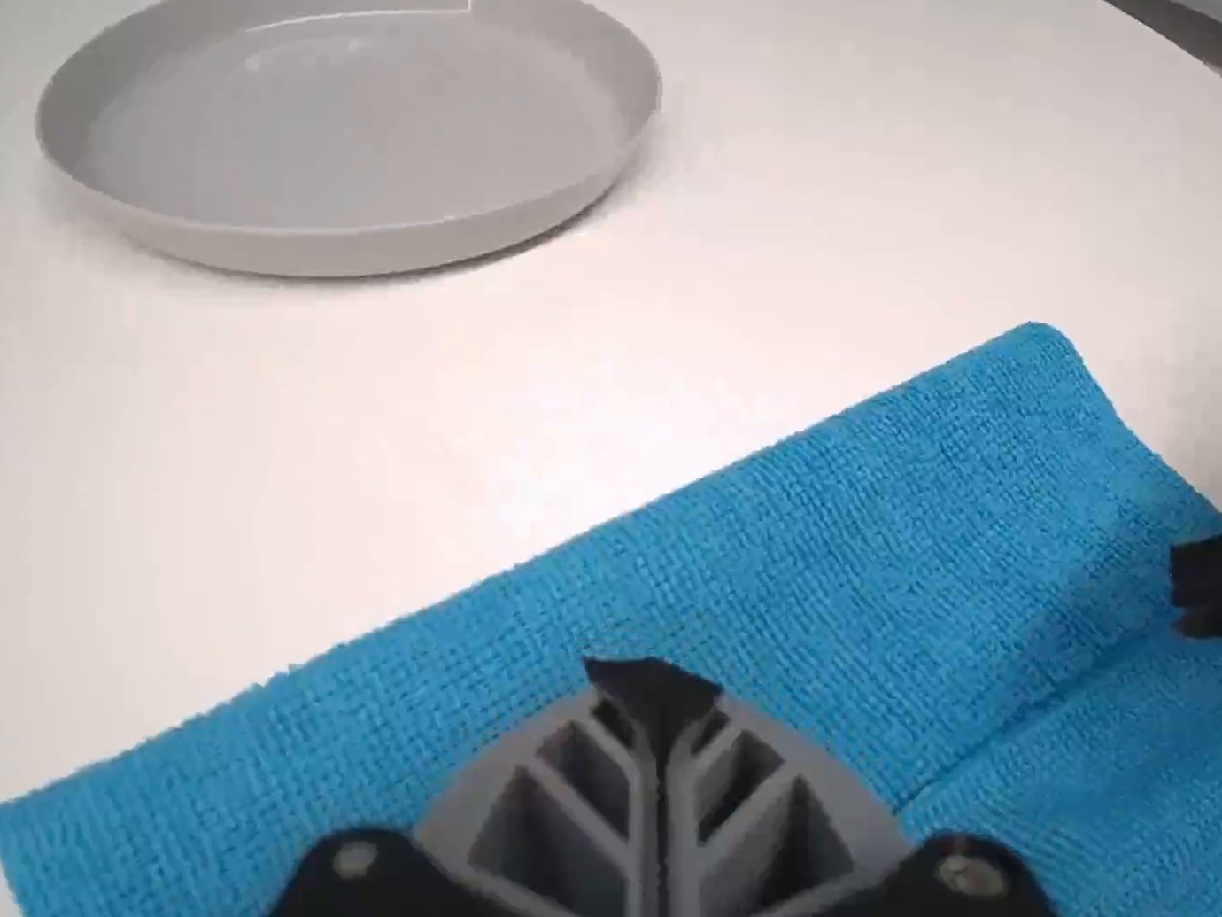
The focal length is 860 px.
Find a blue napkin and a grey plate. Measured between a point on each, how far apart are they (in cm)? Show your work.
Blue napkin: at (925, 577), depth ≈ 16.7 cm
Grey plate: at (328, 119), depth ≈ 26.3 cm
Difference in the image plane ≈ 20.5 cm
Depth difference = 26.3 - 16.7 = 9.6 cm
Straight-line distance = √(difference in the image plane² + depth difference²) = √(20.5² + 9.6²) = 22.6 cm
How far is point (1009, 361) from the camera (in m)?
0.199
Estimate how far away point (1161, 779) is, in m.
0.137
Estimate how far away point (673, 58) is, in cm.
32.8
